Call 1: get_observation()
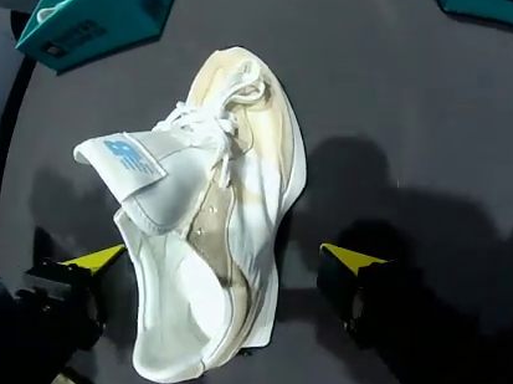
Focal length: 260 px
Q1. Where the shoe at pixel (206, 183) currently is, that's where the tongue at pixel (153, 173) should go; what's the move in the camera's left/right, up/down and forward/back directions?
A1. Right 24 mm, then down 8 mm, then forward 28 mm

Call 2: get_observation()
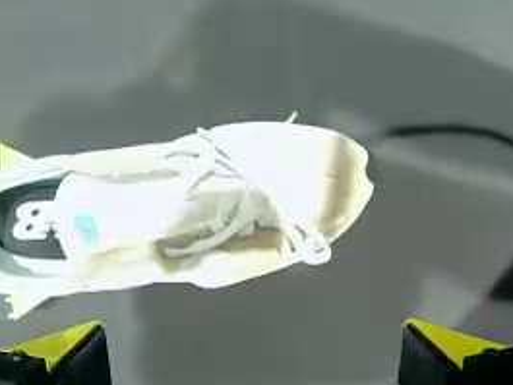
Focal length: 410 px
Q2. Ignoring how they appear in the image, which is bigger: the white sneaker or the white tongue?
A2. The white sneaker

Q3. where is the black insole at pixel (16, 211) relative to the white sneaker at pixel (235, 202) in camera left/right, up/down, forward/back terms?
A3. Left 151 mm, then down 9 mm, then forward 19 mm

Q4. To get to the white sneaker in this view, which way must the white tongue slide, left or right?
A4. Right

